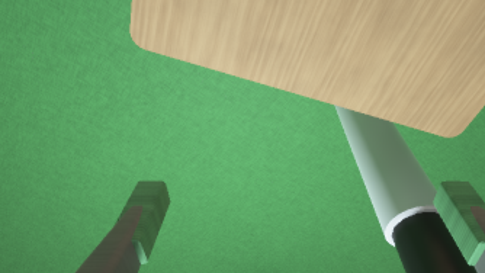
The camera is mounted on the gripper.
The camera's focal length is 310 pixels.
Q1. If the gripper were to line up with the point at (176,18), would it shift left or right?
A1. Left.

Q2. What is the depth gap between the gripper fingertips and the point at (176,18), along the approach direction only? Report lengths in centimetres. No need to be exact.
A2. Around 19 centimetres.

